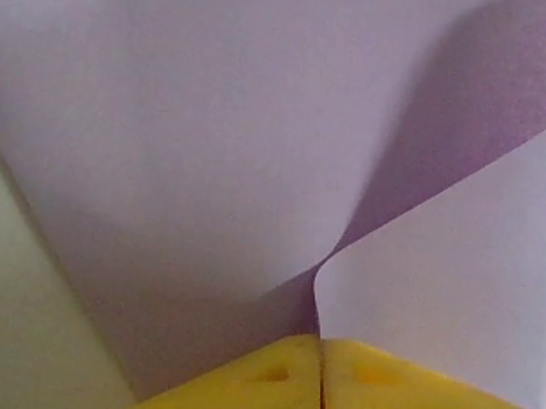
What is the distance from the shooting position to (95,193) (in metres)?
0.084

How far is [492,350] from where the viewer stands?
0.368 feet

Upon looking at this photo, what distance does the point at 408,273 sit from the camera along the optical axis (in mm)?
105

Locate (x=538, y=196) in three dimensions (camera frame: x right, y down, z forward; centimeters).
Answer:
(4.7, -0.1, 12.0)

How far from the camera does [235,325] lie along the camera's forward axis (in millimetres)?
93

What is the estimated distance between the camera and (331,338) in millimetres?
99

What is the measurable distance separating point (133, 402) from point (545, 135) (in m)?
0.083

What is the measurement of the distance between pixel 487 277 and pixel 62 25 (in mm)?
75

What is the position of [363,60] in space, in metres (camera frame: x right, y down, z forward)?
(0.014, -0.022, 0.103)

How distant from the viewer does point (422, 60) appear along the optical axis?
109mm

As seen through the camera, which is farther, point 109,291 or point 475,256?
point 475,256

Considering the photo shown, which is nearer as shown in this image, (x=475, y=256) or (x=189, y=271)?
(x=189, y=271)

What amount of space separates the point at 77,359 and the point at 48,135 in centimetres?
2.6

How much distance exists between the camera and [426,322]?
0.106m

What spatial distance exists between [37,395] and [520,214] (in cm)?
8.0

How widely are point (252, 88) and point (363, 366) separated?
0.039m

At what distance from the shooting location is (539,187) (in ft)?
0.396

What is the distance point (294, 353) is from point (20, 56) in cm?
4.8

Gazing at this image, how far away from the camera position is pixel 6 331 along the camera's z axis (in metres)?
0.079

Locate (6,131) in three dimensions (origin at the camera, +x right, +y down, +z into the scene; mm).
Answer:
(-30, -8, 79)
